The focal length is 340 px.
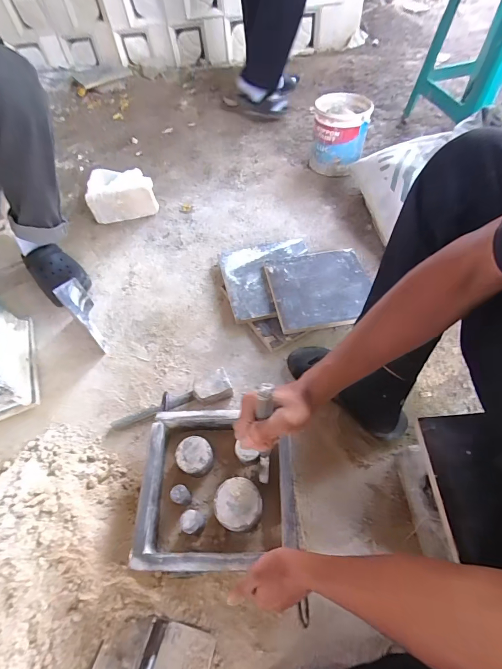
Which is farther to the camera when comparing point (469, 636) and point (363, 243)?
point (363, 243)

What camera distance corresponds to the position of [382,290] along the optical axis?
569 millimetres

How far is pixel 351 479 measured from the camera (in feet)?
2.11

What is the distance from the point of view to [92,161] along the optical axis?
1.27 metres

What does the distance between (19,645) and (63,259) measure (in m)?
0.76

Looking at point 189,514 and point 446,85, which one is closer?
point 189,514

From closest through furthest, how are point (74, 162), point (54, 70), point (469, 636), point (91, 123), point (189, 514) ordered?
point (469, 636) < point (189, 514) < point (74, 162) < point (91, 123) < point (54, 70)

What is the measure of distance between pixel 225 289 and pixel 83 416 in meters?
0.45

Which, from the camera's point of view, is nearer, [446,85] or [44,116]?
[44,116]

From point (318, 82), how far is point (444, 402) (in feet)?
5.08

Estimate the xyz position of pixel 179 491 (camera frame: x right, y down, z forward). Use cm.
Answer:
(-11.4, 25.1, 53.3)

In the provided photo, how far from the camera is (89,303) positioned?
2.762 ft

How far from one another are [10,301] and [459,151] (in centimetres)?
104.2

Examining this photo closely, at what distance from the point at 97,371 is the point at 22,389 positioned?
0.484 feet

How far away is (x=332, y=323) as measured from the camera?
0.78 metres

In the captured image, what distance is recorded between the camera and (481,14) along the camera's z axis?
175.2cm

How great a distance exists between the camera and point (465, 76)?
1.40m

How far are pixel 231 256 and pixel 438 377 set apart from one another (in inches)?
23.14

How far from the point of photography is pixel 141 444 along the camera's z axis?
696 millimetres

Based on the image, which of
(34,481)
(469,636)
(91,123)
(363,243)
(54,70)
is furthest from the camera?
(54,70)

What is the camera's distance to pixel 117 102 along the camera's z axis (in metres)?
1.52

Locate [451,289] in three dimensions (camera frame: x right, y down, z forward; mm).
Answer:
(214, -48, 365)

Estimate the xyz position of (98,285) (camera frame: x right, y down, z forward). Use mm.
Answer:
(-411, -132, 912)
